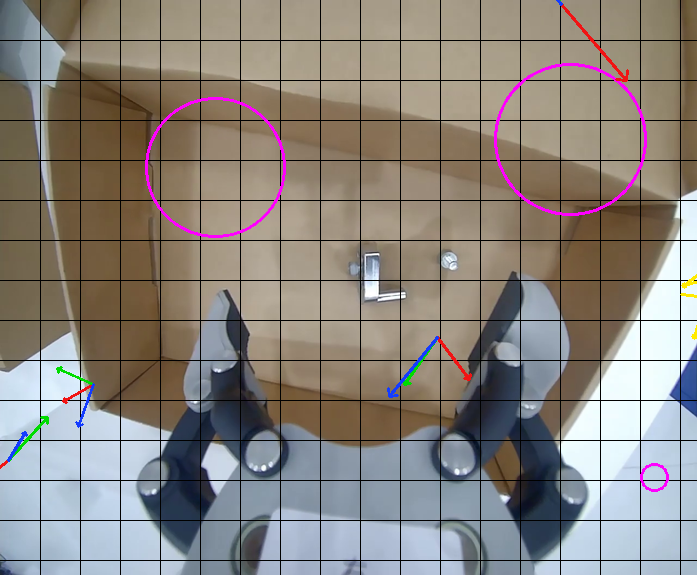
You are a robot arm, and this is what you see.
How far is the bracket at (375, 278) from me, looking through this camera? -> Approximately 17.1 cm.
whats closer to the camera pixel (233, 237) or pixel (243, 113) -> Pixel (243, 113).
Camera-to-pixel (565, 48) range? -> Approximately 10.6 cm.
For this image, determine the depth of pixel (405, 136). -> Approximately 12.7 cm.
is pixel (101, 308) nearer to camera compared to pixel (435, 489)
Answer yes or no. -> No.
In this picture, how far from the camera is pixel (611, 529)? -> Approximately 30.0 cm.
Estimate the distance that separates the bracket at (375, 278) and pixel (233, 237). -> Approximately 10.9 cm.
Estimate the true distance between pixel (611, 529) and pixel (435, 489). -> Approximately 49.9 cm.
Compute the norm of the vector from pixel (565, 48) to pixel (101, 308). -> Approximately 28.9 cm.
